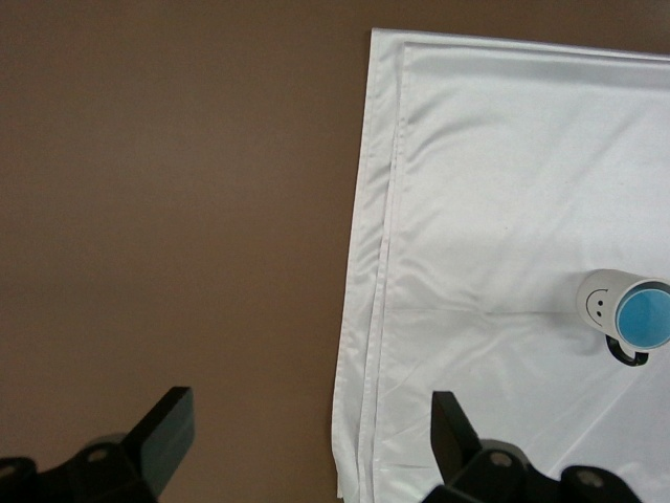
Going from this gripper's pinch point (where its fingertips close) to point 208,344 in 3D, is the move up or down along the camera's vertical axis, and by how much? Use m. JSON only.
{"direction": "down", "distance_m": 0.066}

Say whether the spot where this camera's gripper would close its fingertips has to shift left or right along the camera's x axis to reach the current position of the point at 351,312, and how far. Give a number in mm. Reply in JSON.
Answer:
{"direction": "right", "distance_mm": 29}

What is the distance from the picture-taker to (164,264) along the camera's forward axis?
22.47 inches

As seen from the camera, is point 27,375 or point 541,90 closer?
point 541,90

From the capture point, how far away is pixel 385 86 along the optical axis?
53.7 centimetres

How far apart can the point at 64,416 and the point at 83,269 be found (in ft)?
0.747

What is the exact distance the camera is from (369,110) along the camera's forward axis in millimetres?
542

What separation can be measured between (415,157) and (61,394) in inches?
24.34

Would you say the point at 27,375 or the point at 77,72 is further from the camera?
the point at 27,375

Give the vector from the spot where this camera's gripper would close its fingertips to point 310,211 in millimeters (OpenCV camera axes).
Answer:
(-28, -124, 398)

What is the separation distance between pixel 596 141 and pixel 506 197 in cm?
14.2

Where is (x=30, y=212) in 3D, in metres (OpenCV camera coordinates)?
(-0.426, -0.061, 0.558)

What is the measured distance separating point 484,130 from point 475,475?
527mm

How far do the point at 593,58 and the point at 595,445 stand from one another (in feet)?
1.843

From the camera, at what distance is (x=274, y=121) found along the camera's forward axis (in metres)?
0.545

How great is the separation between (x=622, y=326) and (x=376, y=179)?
0.361 meters

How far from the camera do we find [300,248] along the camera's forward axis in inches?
22.42

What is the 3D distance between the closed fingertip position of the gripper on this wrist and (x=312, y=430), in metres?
0.488

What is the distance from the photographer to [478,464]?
103mm

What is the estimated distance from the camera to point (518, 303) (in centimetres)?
58.3

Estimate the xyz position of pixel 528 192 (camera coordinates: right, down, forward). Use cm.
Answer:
(26.3, -8.8, 56.0)

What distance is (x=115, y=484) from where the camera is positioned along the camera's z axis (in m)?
0.091

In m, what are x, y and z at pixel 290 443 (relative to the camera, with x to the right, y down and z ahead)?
(-0.072, 0.284, 0.612)

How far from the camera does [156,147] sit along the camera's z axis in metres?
0.548
